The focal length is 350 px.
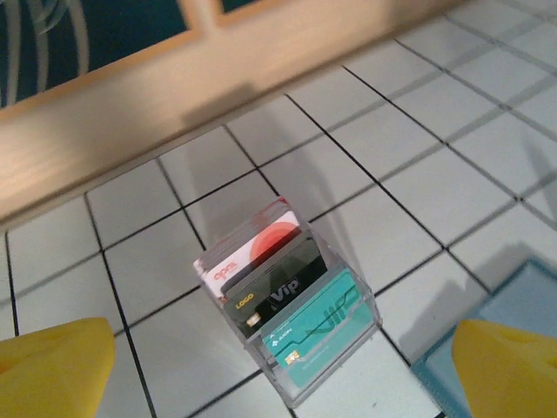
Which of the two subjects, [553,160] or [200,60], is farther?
[200,60]

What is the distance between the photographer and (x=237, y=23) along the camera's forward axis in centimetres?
42.7

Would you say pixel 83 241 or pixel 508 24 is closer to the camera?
pixel 83 241

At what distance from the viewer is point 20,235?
0.41m

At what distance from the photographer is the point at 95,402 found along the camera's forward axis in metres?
0.09

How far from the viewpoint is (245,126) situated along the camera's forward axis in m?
0.46

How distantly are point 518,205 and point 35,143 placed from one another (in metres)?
0.54

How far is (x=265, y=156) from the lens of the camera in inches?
16.82

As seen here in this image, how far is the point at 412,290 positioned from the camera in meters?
0.31

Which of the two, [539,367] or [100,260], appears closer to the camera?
[539,367]

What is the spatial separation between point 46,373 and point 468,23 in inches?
25.94

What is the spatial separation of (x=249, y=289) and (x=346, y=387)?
0.372 feet

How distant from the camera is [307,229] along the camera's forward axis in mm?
292

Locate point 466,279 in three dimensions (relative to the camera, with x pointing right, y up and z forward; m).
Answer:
(0.173, -0.063, 0.311)

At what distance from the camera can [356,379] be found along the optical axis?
278mm

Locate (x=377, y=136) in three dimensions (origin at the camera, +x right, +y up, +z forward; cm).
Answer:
(12.4, 9.2, 42.3)

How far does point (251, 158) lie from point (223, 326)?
0.676ft

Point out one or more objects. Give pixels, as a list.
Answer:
- clear box (288, 347)
